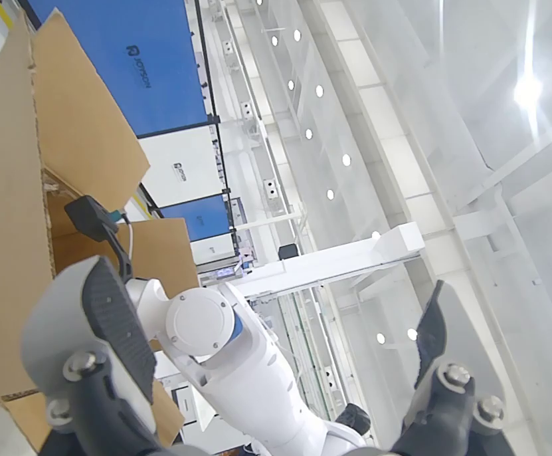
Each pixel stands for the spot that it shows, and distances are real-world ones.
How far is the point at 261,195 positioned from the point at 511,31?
192.16 inches

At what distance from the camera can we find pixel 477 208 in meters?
4.72

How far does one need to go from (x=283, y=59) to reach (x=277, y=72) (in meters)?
0.31

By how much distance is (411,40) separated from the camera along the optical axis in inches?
195.64

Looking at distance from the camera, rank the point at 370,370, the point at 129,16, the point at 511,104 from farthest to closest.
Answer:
the point at 370,370
the point at 511,104
the point at 129,16

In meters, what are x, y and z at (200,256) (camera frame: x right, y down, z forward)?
(-1.355, 0.516, 5.749)

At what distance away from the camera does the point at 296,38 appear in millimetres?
7033

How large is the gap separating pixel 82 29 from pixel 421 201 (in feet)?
15.45

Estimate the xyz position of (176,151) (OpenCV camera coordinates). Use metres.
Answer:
(-1.038, -0.791, 3.397)

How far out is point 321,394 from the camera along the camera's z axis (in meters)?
6.56

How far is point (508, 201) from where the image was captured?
427.6 centimetres

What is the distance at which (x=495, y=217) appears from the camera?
447.8 centimetres

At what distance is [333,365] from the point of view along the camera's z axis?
261.48 inches

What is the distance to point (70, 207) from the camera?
351mm

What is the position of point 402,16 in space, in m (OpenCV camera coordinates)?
(1.886, -3.166, 5.003)

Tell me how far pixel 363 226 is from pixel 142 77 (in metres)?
4.68

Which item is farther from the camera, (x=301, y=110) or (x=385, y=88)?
(x=301, y=110)

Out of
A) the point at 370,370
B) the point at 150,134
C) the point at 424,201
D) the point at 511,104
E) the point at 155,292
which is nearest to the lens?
the point at 155,292

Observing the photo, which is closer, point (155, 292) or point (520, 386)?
point (155, 292)

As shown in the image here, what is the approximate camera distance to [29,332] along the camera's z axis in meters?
0.08

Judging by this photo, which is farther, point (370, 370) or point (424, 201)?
point (370, 370)

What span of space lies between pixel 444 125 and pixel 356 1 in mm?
2839

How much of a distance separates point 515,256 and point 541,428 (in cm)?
258.6
